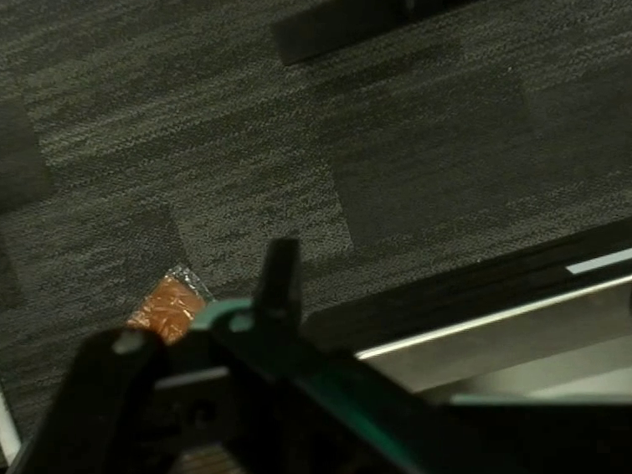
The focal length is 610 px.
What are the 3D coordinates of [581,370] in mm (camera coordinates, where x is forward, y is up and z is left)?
(251, -56, -111)

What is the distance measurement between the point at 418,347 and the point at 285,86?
0.961 metres

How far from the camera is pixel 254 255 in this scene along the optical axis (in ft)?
3.707

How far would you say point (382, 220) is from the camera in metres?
1.084

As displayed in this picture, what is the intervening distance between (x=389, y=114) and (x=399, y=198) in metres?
0.149

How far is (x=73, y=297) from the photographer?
1199mm

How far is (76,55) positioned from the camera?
1.161 meters

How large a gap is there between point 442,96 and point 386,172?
0.162m

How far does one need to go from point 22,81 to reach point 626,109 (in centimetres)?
108.4

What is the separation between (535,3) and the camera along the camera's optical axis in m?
1.008

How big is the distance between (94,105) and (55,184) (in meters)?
0.166

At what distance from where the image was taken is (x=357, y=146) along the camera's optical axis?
1082 millimetres

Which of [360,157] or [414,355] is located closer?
[414,355]

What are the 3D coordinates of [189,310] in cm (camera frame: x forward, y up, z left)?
(115.9, -13.6, 23.3)

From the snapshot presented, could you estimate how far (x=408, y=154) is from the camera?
3.500 feet

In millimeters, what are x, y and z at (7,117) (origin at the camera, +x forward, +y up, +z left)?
(1193, 224, 576)

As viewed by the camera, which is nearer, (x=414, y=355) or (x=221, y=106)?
(x=414, y=355)

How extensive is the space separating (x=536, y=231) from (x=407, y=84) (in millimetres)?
340

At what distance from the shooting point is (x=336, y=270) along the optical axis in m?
1.106

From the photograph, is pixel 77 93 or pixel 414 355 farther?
pixel 77 93

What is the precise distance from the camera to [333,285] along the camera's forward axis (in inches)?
43.65
